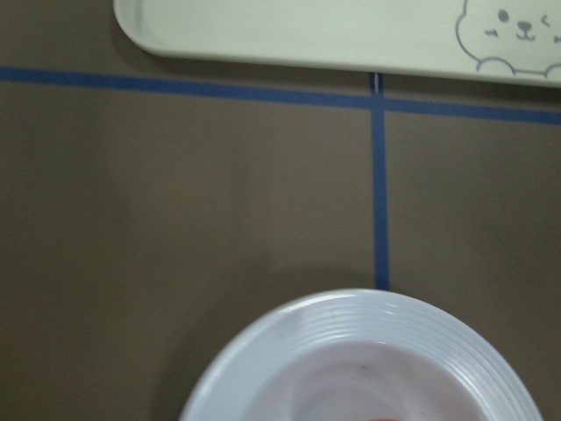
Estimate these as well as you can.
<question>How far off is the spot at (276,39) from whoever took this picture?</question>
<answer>11.8 inches.</answer>
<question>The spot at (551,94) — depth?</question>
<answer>12.4 inches.</answer>
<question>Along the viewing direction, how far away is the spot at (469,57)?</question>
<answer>12.3 inches.</answer>
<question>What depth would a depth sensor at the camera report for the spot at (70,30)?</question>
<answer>11.4 inches.</answer>
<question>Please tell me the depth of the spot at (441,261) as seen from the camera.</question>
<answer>11.0 inches.</answer>
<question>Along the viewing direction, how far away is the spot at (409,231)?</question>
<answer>11.1 inches.</answer>
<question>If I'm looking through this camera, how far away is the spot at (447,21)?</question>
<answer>12.5 inches.</answer>
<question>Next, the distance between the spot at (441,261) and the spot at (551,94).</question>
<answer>6.5 inches.</answer>
